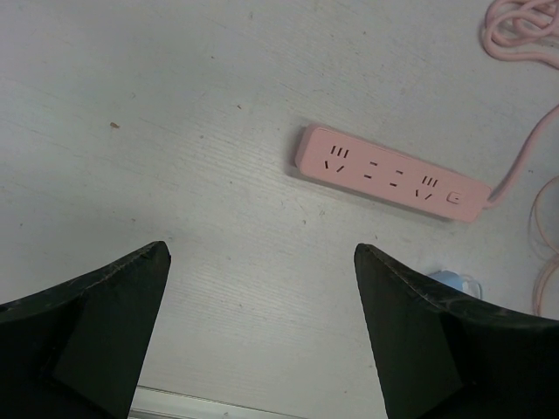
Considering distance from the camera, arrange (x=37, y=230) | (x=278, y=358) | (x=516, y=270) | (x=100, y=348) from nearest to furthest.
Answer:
(x=100, y=348), (x=37, y=230), (x=278, y=358), (x=516, y=270)

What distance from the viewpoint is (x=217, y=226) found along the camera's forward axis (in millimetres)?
311

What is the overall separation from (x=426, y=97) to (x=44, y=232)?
381mm

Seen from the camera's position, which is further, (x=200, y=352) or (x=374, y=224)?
(x=374, y=224)

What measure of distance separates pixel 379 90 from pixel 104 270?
12.46 inches

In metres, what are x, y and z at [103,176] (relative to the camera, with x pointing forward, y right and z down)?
(0.282, -0.140, -0.030)

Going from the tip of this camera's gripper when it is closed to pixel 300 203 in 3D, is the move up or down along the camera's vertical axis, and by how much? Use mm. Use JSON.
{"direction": "up", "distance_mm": 25}

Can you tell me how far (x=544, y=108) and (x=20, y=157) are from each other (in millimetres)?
541

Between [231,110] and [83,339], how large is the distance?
25.2cm

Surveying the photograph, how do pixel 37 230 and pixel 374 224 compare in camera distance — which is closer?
pixel 37 230

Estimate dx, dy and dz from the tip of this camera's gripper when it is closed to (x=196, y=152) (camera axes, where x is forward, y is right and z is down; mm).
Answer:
(151, -61, -70)

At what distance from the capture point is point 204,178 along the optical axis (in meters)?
0.30

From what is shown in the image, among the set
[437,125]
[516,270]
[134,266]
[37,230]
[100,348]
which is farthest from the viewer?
[516,270]

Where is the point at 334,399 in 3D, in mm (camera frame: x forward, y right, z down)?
(357, 64, 196)

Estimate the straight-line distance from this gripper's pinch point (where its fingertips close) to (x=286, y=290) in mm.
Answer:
194

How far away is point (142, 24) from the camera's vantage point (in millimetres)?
280

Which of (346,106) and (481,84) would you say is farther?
(481,84)

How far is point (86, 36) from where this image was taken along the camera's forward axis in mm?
270

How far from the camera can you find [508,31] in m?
0.38

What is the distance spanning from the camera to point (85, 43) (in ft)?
0.89

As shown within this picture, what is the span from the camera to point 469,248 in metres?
0.39

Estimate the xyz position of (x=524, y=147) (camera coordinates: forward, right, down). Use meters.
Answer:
(0.396, 0.294, -0.076)

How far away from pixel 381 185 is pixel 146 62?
232 mm

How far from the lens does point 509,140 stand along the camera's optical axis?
39.0 cm

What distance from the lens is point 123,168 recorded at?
0.937ft

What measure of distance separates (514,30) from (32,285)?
54.1 centimetres

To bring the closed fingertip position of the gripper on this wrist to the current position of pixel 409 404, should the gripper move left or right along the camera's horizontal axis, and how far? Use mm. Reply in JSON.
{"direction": "right", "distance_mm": 42}
